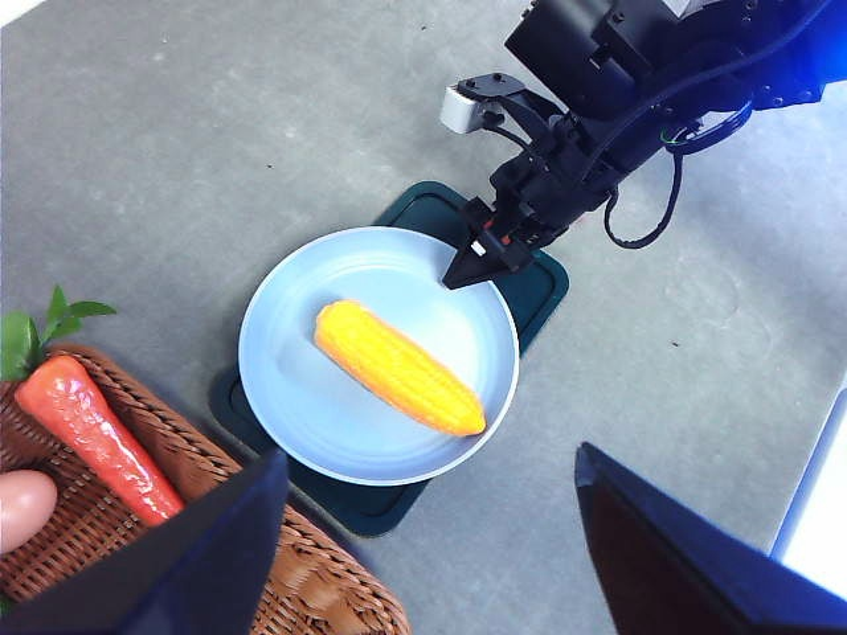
wicker basket pixel = (318, 582)
flat black tray position in the image = (543, 285)
pixel of the pinkish-brown egg = (21, 509)
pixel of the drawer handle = no drawer handle visible
